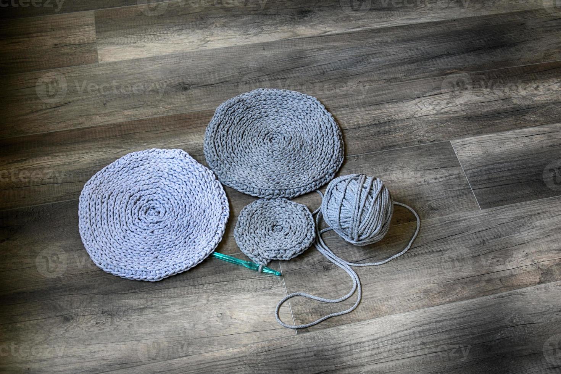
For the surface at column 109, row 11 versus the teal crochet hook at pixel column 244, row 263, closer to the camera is the teal crochet hook at pixel column 244, row 263.
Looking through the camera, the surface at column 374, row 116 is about 1.6 m away.
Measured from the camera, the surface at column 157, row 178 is 1.5 m away.
